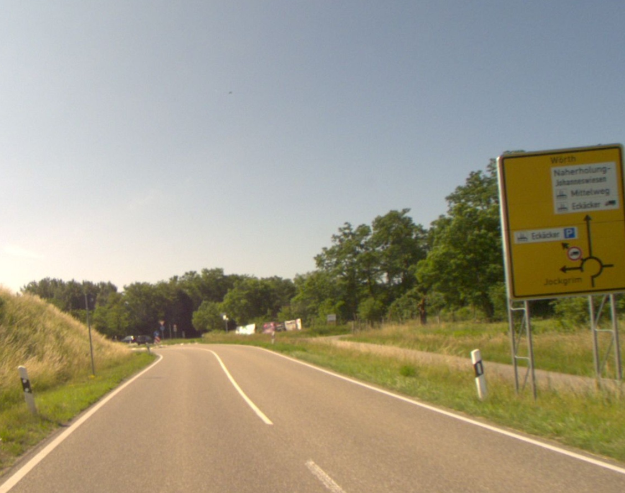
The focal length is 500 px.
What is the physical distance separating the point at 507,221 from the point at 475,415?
587 centimetres

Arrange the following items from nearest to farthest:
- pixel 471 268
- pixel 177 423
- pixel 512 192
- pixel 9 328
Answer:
pixel 177 423 → pixel 512 192 → pixel 9 328 → pixel 471 268

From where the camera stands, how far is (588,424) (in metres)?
8.61

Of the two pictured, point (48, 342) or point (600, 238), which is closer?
point (600, 238)

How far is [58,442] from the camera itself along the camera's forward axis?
6.43m

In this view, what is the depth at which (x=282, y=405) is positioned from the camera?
10.3 metres

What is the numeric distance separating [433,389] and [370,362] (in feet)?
25.4

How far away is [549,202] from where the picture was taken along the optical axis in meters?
11.8

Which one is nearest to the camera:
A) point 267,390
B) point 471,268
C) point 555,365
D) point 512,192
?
point 512,192

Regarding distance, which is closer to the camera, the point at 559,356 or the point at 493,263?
the point at 559,356

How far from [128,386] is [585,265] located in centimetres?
1100

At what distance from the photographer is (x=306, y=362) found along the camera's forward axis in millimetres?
20249

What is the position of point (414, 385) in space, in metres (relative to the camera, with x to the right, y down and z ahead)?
(2.08, 3.11, 11.82)

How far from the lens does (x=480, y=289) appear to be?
54.8 metres

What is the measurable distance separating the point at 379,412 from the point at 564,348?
638 inches

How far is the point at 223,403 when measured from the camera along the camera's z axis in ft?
34.4

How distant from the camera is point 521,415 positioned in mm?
9390

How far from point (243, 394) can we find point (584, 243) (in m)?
7.43

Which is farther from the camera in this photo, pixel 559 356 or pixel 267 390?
pixel 559 356

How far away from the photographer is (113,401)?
1043 centimetres

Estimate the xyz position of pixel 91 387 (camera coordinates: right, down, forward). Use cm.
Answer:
(-629, 396, 1309)

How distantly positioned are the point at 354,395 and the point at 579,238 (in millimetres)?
5229

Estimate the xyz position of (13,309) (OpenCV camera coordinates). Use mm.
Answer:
(-14287, 2735, 21391)
